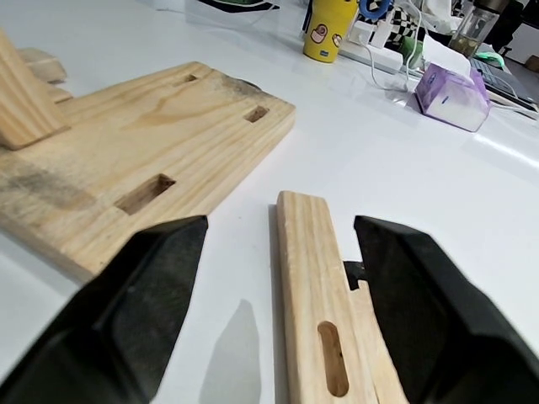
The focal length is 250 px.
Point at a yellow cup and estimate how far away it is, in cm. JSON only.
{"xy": [332, 16], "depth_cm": 44.4}
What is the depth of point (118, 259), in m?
0.066
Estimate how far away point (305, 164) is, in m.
0.249
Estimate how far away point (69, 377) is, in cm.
4.8
